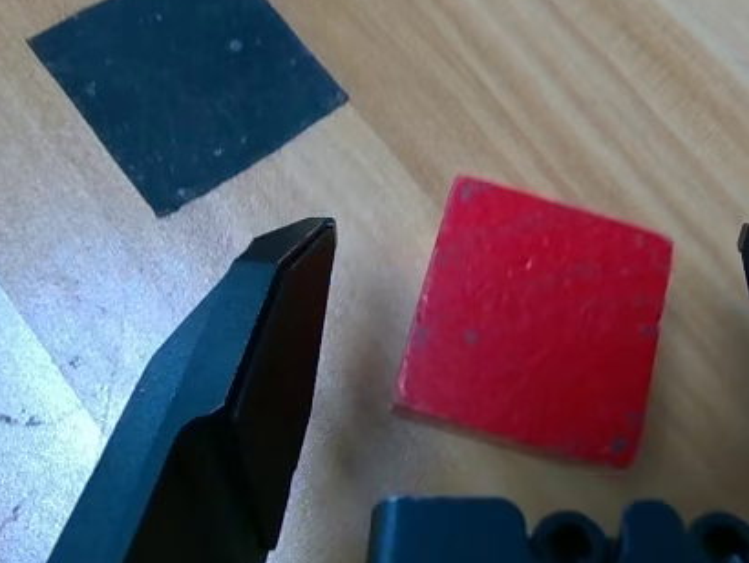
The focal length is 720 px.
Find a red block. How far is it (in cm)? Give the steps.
Pixel: (534, 331)
Endpoints: (509, 441), (574, 209)
Size in pixels = sqrt((574 - 509)^2 + (441 - 209)^2) = 241 px
Physical size ≈ 4.6 cm
Depth = focal length * physical size / size in pixels = 720 * 4.6 / 241 = 13.7 cm
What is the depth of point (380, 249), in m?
0.151
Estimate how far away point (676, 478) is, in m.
0.141
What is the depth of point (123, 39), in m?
0.161
